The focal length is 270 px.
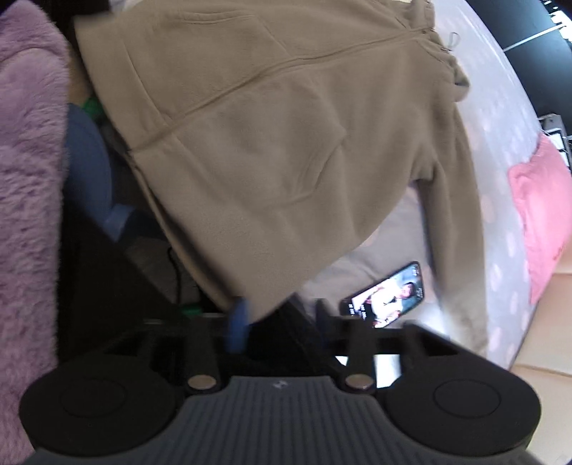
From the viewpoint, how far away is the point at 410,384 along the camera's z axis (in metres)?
0.054

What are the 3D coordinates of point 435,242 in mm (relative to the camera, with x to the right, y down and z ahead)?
(278, 3, 435)

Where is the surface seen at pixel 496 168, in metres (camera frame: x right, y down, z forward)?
(0.635, -0.217, 0.589)

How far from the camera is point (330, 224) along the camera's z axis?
35.5 centimetres

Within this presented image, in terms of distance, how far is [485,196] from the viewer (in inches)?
21.71

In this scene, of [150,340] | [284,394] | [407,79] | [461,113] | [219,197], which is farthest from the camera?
[461,113]

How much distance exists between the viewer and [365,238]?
394 mm

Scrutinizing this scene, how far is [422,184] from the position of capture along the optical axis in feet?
1.443

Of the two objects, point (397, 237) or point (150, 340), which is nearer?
point (150, 340)

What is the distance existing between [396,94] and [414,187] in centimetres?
17.7

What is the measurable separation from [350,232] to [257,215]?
0.442ft

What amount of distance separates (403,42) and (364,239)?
417 mm

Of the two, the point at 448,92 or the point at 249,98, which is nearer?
the point at 249,98

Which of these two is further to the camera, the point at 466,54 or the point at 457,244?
the point at 466,54

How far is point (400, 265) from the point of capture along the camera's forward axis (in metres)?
0.436

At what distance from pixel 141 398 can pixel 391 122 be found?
0.473 m

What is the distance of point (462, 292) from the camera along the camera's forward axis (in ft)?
1.519

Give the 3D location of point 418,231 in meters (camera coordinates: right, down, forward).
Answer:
(0.250, -0.018, 0.455)

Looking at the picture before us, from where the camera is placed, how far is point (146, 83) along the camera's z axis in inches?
11.07

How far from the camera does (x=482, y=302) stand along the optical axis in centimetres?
50.1

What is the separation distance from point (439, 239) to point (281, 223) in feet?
0.997

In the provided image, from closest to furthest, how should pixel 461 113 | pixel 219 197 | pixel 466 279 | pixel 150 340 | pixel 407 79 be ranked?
pixel 150 340 < pixel 219 197 < pixel 407 79 < pixel 466 279 < pixel 461 113

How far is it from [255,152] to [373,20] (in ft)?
1.294
